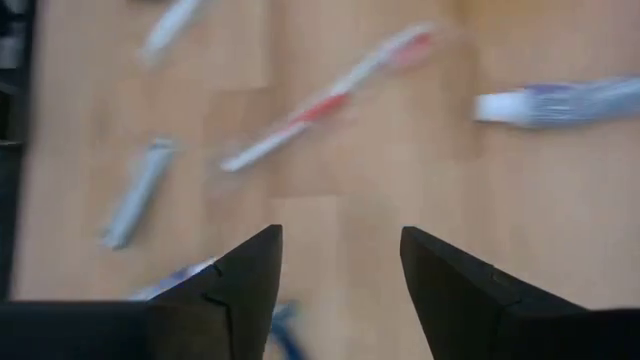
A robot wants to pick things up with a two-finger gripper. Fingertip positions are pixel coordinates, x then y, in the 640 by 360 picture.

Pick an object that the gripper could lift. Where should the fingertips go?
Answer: [[120, 188], [161, 204]]

